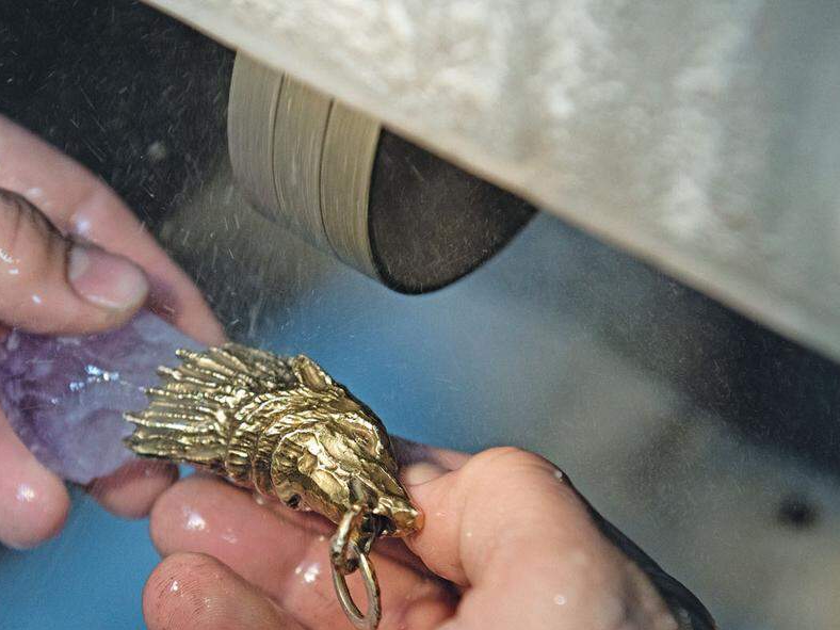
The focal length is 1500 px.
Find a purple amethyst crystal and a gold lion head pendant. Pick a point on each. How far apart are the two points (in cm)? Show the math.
Purple amethyst crystal: pixel (81, 390), depth ≈ 35.9 cm
Gold lion head pendant: pixel (284, 449), depth ≈ 32.8 cm
Offset across the image ≈ 5.0 cm
Depth offset = 35.9 - 32.8 = 3.1 cm
Straight-line distance = √(offset across the image² + depth offset²) = √(5.0² + 3.1²) = 5.9 cm
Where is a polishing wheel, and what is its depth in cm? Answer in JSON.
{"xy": [360, 186], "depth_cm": 33.9}
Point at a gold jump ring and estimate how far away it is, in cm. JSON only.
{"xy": [371, 593], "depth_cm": 30.6}
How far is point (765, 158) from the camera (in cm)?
25.9
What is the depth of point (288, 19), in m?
0.303
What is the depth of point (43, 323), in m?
0.358
